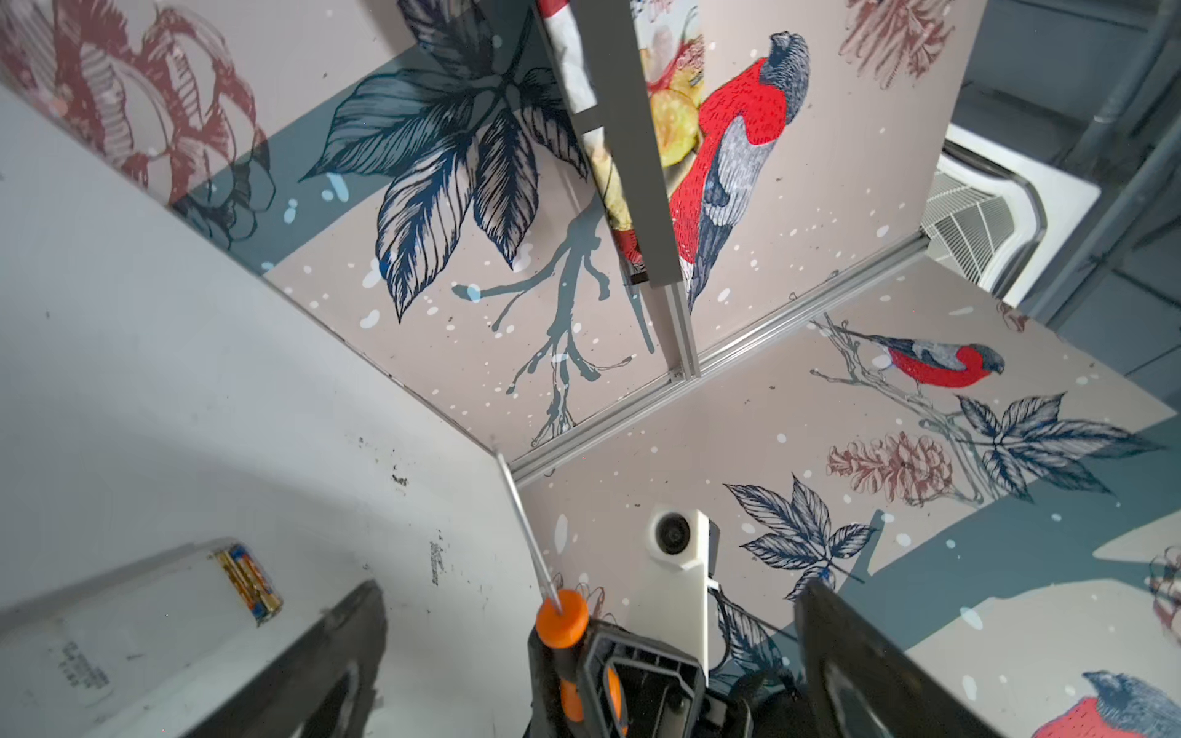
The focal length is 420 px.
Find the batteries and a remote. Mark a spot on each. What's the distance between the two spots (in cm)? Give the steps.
Batteries: pixel (250, 585), depth ≈ 24.8 cm
Remote: pixel (96, 644), depth ≈ 17.6 cm
Offset across the image ≈ 1.5 cm
Depth offset = 24.8 - 17.6 = 7.2 cm
Straight-line distance = √(offset across the image² + depth offset²) = √(1.5² + 7.2²) = 7.4 cm
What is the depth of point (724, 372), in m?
0.847
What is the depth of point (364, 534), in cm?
37.7
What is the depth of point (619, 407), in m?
0.863
